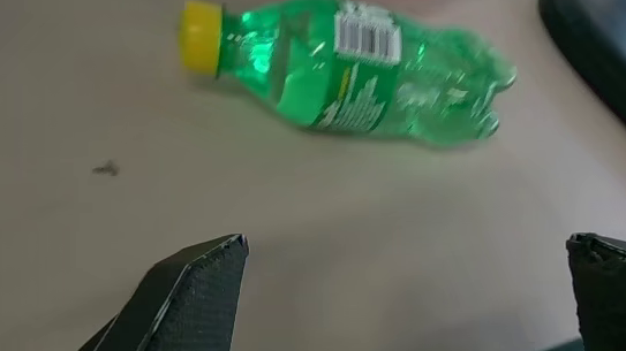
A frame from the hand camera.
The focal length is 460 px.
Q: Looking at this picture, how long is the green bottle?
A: 15.2 centimeters
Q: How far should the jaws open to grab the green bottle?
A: 6.0 centimeters
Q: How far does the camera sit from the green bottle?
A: 19.9 centimeters
